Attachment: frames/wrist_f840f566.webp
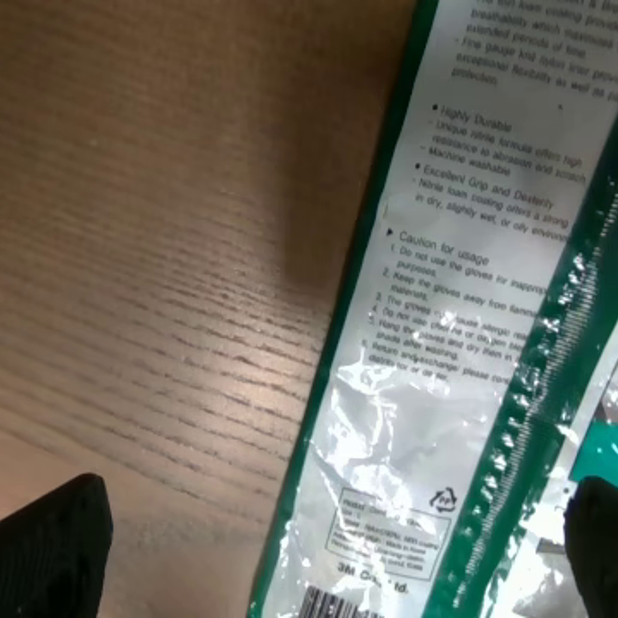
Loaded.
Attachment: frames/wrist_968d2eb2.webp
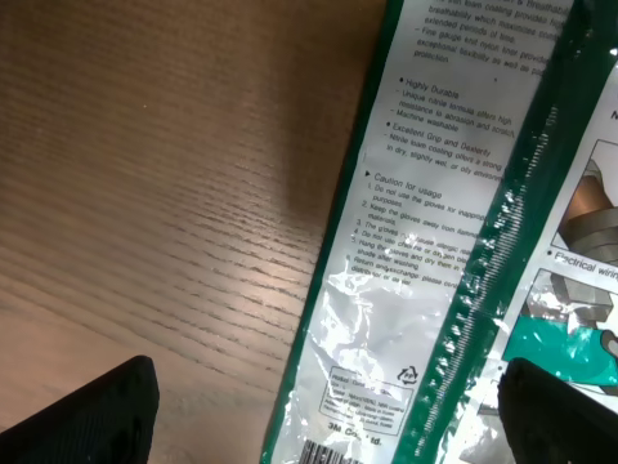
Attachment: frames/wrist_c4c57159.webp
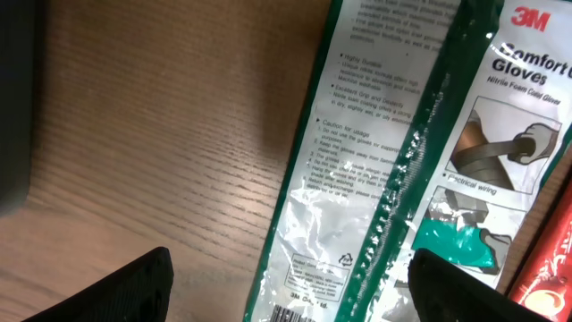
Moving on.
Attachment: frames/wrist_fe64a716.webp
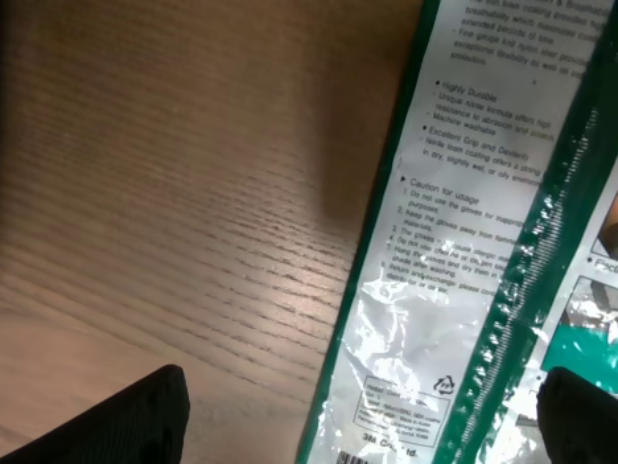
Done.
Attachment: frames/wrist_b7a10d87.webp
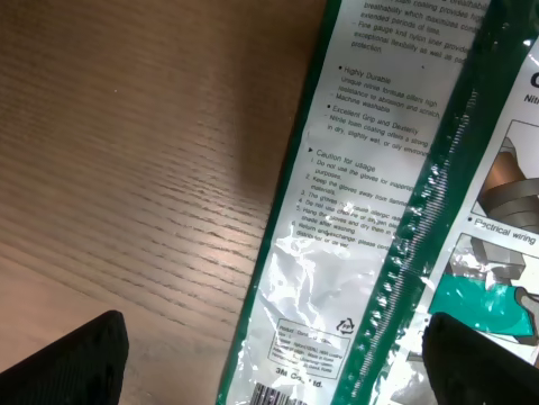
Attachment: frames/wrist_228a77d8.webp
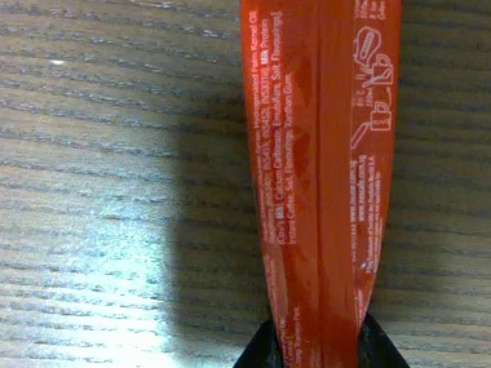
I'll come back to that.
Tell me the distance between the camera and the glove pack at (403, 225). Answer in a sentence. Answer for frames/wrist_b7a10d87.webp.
The camera sees the glove pack at (403, 225) at a depth of 15.4cm.
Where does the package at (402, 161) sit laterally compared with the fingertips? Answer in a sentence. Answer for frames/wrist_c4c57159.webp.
Relative to the jaws, the side-to-side position of the package at (402, 161) is 6.0cm to the right.
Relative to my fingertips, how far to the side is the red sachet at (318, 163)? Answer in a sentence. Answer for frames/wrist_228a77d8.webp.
In the left-right direction, the red sachet at (318, 163) is displaced from the claw by 0.2cm to the right.
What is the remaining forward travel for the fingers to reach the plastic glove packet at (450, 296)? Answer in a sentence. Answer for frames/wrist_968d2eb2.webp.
Depth-wise, along the approach, the plastic glove packet at (450, 296) lies in front of the fingers by 5.9cm.
